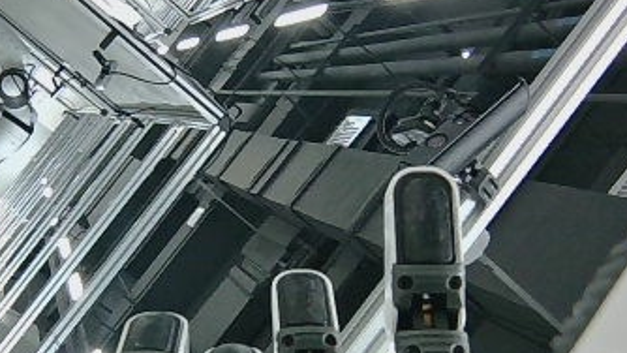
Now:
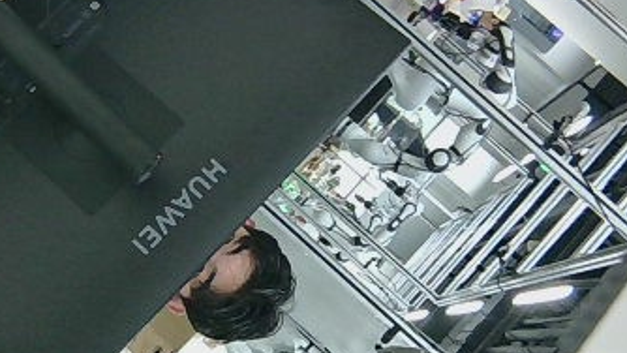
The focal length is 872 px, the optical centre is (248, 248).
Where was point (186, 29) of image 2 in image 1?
out of view
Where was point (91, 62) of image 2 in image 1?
out of view
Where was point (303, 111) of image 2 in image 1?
out of view
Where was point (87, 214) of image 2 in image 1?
out of view
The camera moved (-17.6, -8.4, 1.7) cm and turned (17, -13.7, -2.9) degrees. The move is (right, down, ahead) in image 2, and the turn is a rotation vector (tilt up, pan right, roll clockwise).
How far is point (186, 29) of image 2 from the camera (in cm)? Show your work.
Match in image 1: out of view, so can't triangulate
Depth ~ 81.4 cm
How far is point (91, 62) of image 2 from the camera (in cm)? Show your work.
Match in image 1: out of view, so can't triangulate
Depth ~ 80.7 cm
